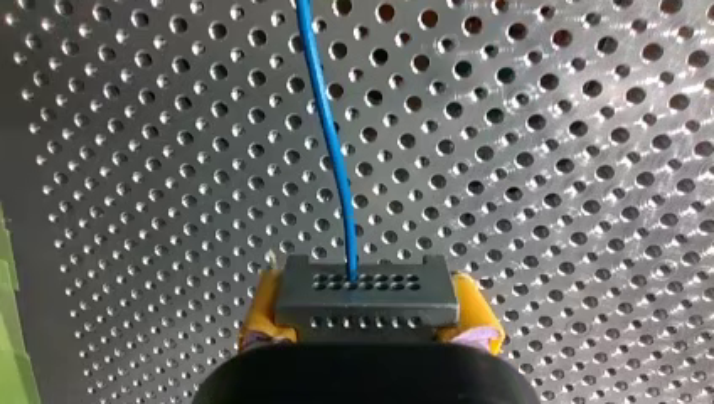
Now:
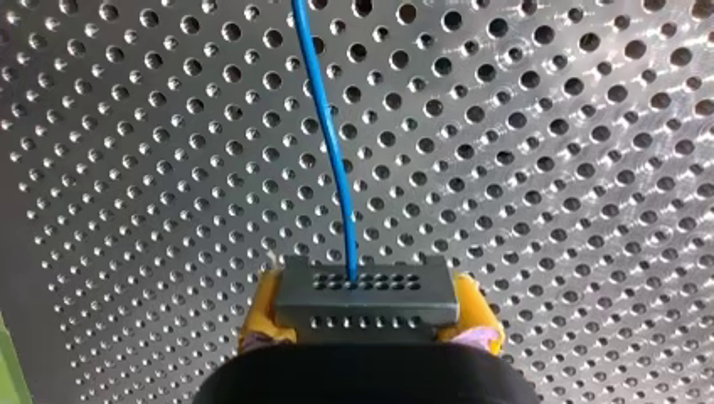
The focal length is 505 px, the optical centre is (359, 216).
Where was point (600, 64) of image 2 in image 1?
[603, 108]
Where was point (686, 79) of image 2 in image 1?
[685, 123]
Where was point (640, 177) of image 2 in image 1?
[644, 213]
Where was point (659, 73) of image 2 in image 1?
[659, 116]
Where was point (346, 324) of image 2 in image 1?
moved
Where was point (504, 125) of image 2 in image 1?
[512, 163]
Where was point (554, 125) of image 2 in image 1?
[561, 163]
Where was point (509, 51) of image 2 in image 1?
[517, 94]
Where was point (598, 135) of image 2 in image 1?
[603, 173]
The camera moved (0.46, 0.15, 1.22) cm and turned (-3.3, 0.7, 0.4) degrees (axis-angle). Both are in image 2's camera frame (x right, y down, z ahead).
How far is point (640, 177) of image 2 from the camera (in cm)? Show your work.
In image 1: (644, 213)
Lens distortion: small
Without the rotation = (644, 213) rotated by (3.3, -0.7, -0.4) degrees = (636, 182)
Shift in y = 182 - 177 = 5 px, too small to triangulate
Depth by eye ≈ 25.4 cm
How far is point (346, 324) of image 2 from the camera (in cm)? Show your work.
In image 1: it moved, so can't triangulate
Depth by eye ≈ 11.5 cm
